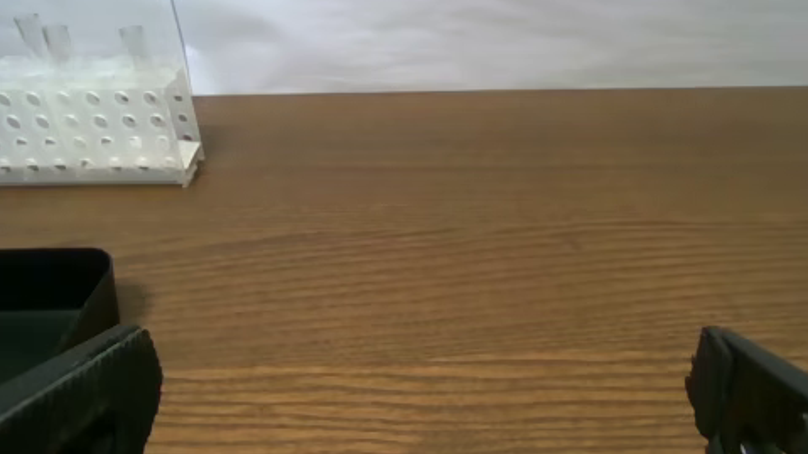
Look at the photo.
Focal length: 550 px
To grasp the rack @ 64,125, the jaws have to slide left.
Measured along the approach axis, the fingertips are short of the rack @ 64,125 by 29.1 centimetres.
